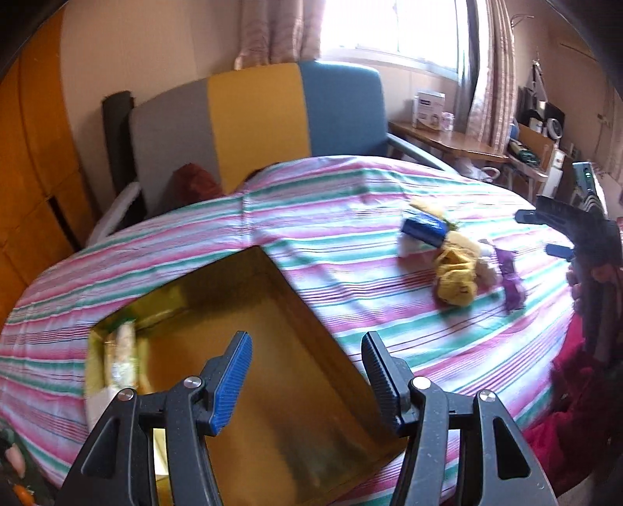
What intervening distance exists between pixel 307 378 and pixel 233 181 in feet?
2.852

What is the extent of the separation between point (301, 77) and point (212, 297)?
36.16 inches

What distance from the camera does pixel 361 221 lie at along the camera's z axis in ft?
1.367

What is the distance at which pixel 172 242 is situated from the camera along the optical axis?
402mm

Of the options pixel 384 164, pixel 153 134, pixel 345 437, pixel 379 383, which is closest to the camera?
pixel 379 383

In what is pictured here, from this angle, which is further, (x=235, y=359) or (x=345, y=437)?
(x=345, y=437)

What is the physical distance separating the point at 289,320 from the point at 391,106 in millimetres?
1383

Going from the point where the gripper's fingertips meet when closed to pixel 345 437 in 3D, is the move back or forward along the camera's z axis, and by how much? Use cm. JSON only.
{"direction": "forward", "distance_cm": 5.0}

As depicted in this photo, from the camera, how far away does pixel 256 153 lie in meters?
0.850

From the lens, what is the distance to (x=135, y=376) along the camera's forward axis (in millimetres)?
205

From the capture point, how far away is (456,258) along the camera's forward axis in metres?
0.275

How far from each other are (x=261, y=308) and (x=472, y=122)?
5.674 feet

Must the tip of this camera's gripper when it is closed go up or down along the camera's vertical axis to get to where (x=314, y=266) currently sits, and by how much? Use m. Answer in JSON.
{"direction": "up", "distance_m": 0.041}

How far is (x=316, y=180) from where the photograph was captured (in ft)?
1.574

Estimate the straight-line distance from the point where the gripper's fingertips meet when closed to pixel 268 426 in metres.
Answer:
0.132

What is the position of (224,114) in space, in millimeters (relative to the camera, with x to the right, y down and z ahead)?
(-316, -607, 740)

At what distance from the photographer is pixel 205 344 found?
25.6 cm

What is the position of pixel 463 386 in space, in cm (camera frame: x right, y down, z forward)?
(16.9, 12.3, 19.5)

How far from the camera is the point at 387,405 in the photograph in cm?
7.3

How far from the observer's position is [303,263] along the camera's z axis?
0.339 meters

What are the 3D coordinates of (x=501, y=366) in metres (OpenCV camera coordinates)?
(0.235, 0.115, 0.200)

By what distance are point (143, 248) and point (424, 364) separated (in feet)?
1.681

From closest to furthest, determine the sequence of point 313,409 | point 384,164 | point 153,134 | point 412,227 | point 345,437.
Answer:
point 345,437 < point 313,409 < point 412,227 < point 384,164 < point 153,134

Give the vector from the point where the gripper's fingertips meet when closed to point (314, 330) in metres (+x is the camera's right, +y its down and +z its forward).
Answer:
(0.009, 0.023, 0.102)

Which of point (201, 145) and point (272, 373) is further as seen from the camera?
point (201, 145)

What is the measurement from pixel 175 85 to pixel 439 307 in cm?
130.0
